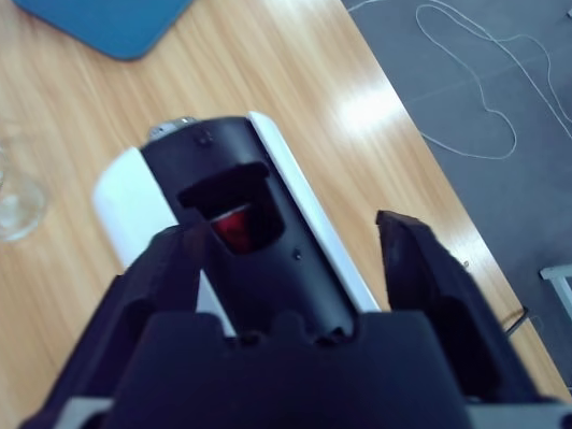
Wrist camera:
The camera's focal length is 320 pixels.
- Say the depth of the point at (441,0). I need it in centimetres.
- Approximately 194.6 centimetres.
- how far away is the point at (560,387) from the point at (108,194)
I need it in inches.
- The distance is about 23.3 inches.
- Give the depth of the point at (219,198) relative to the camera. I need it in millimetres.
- Roughly 137 millimetres.
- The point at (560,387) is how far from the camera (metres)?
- Close to 0.417 metres.
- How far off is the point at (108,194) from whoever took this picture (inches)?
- About 5.1 inches.
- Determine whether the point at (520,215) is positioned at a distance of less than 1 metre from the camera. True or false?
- False
